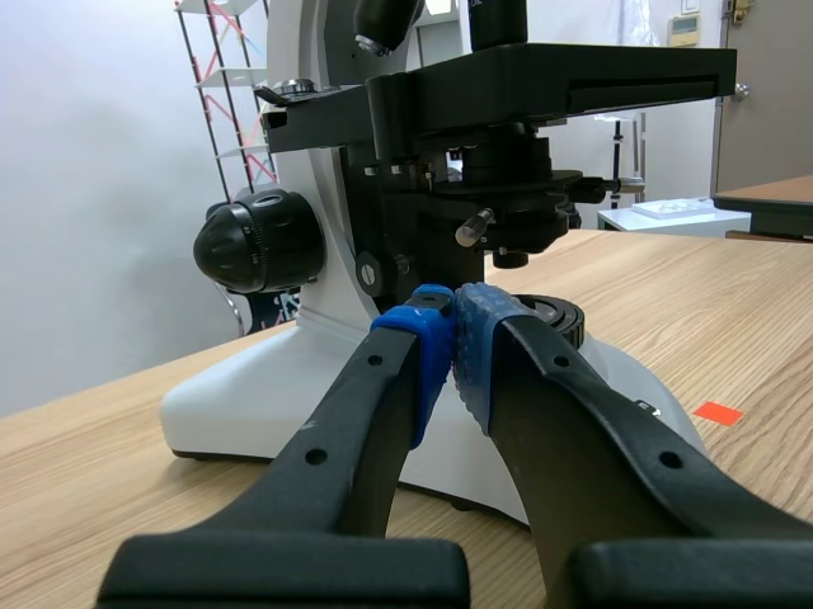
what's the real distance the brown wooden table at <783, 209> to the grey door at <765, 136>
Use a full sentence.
The straight-line distance between the brown wooden table at <783, 209> and the grey door at <765, 136> is 176.5 cm.
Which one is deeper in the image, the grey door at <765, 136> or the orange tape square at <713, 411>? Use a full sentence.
In this photo, of the orange tape square at <713, 411> and the grey door at <765, 136>, the more distant one is the grey door.
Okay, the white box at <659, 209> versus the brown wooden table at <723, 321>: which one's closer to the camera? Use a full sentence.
For the white box at <659, 209> versus the brown wooden table at <723, 321>, closer to the camera is the brown wooden table.
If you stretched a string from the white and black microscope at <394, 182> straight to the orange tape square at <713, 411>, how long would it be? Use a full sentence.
The distance separating the white and black microscope at <394, 182> and the orange tape square at <713, 411> is roughly 22.4 cm.
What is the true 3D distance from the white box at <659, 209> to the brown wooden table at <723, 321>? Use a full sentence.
Measured point to point, the white box at <659, 209> and the brown wooden table at <723, 321> are 165.9 cm apart.
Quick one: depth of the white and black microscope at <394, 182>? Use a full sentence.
The white and black microscope at <394, 182> is at a depth of 22.6 cm.
